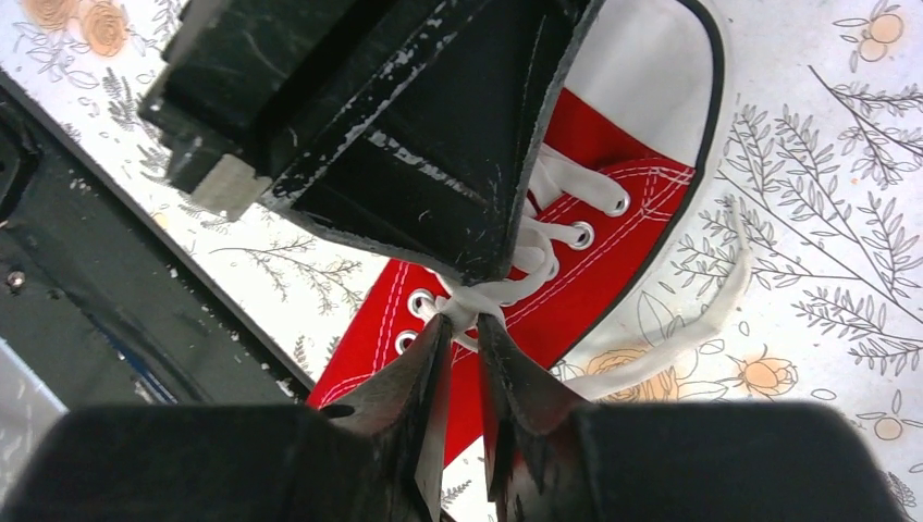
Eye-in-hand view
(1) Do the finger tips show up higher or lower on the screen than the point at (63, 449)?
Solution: Higher
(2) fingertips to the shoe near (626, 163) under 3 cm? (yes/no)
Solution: No
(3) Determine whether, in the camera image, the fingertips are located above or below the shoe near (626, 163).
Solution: Below
